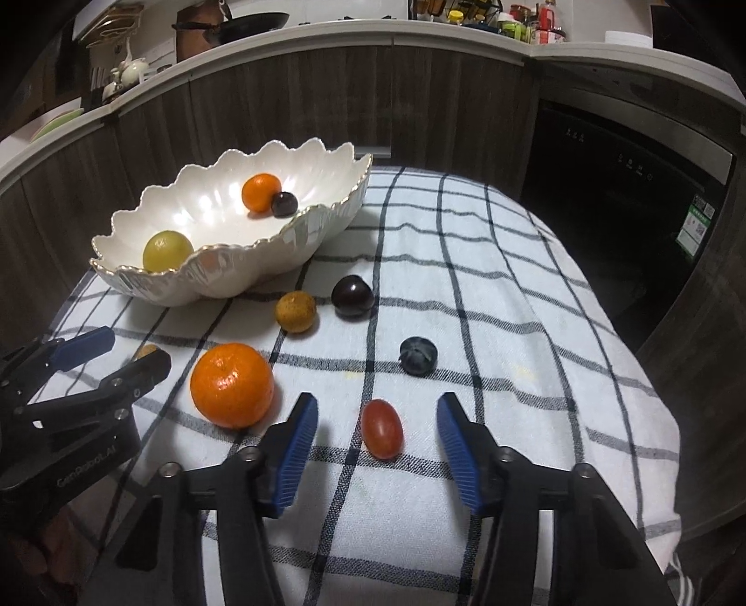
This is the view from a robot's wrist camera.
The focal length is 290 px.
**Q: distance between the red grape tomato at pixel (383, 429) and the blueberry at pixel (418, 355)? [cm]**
approx 4.6cm

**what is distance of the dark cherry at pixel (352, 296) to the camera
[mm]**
177mm, roughly.

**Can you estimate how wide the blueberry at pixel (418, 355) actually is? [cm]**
Just about 2.1cm.

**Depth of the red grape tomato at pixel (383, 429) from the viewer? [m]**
About 0.121m from the camera.

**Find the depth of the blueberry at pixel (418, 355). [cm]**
The blueberry at pixel (418, 355) sits about 15.1cm away.

